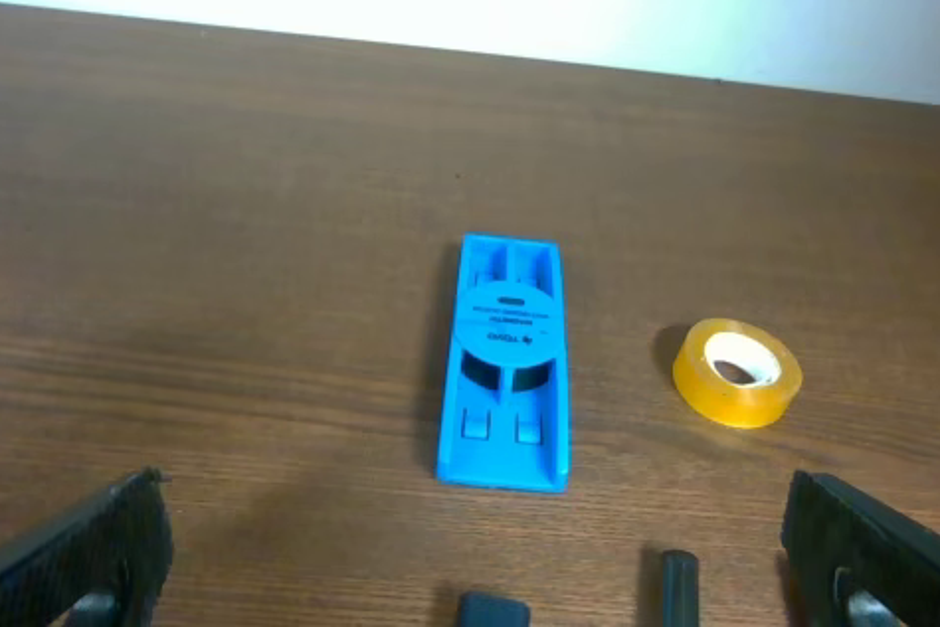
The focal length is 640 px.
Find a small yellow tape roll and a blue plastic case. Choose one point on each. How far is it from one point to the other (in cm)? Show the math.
Small yellow tape roll: pixel (747, 406), depth ≈ 29.0 cm
Blue plastic case: pixel (503, 418), depth ≈ 27.6 cm
Difference across the image ≈ 11.1 cm
Depth difference = 29.0 − 27.6 = 1.4 cm
Total distance = √(difference across the image² + depth difference²) = √(11.1² + 1.4²) = 11.2 cm
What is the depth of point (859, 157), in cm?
52.5
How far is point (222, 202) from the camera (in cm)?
38.3
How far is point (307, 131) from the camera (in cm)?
45.7
